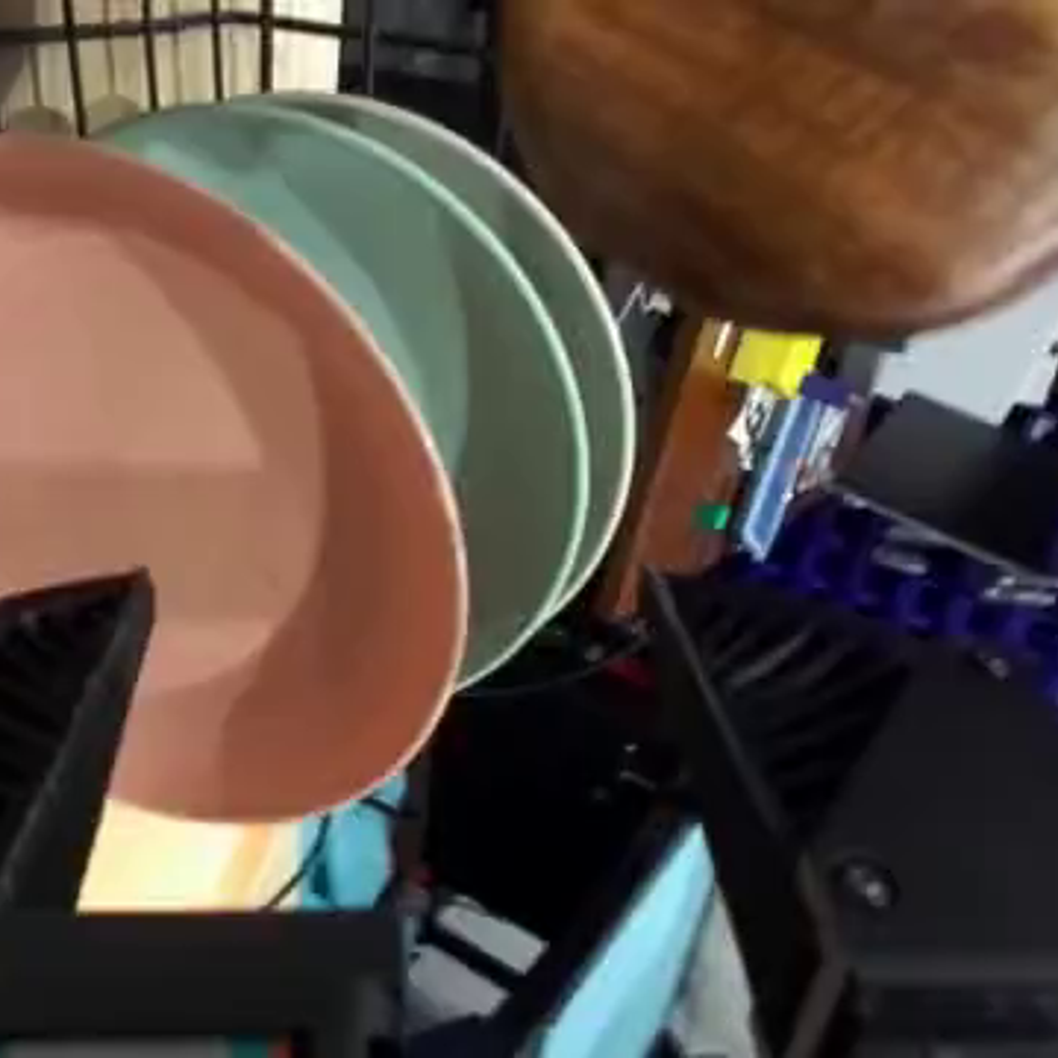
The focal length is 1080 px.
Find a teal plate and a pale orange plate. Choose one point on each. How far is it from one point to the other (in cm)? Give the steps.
Teal plate: pixel (409, 254), depth: about 26.5 cm
Pale orange plate: pixel (207, 451), depth: about 25.7 cm
Difference in the image plane: about 6.9 cm
Depth difference = 26.5 - 25.7 = 0.8 cm
Straight-line distance = sqrt(difference in the image plane^2 + depth difference^2) = sqrt(6.9^2 + 0.8^2) = 6.9 cm
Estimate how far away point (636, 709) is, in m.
2.094
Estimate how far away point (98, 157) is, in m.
0.209
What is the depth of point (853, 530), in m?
3.792
